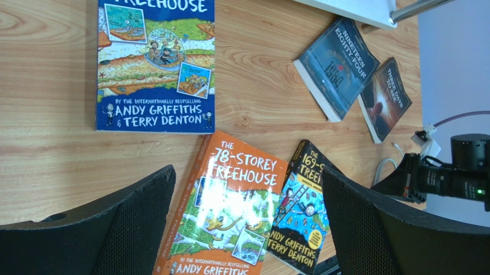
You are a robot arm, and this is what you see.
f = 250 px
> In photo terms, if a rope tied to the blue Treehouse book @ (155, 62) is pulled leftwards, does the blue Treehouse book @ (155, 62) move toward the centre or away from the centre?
away from the centre
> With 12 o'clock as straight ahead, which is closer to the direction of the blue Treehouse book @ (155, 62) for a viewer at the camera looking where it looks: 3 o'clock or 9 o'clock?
9 o'clock
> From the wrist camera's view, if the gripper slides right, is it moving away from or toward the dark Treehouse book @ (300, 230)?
toward
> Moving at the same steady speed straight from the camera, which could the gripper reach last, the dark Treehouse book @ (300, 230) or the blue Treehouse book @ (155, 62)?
the dark Treehouse book
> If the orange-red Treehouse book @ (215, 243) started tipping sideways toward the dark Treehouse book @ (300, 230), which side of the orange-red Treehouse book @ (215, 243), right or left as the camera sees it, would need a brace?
right
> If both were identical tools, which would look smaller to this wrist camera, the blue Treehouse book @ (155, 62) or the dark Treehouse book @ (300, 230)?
the dark Treehouse book
